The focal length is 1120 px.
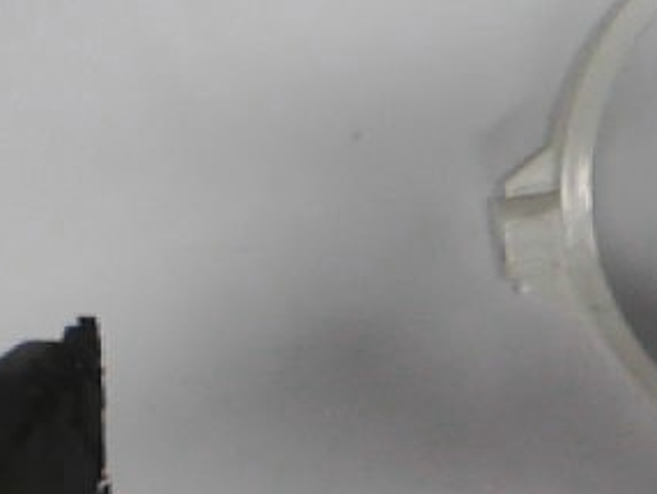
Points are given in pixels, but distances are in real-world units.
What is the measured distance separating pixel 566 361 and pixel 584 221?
34 mm

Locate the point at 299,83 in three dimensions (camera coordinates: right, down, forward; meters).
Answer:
(-0.006, -0.034, 0.237)

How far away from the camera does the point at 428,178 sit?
9.38 inches

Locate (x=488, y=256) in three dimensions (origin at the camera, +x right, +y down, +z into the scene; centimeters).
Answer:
(3.4, 0.2, 23.9)

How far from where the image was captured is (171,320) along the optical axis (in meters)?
0.24

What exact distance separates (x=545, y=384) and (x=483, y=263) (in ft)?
0.10

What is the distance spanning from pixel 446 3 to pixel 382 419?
0.09 m

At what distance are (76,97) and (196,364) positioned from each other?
60mm

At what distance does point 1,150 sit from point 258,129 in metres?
0.05

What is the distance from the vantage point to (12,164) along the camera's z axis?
23.8cm

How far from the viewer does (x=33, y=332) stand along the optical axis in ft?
0.79

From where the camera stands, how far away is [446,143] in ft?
0.78

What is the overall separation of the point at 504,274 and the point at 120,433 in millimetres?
86

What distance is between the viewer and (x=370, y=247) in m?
0.24

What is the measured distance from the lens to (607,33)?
0.22 meters

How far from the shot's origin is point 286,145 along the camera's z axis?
238 millimetres

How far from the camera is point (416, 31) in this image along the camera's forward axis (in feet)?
0.78

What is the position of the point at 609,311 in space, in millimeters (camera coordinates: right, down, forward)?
(57, 13, 225)
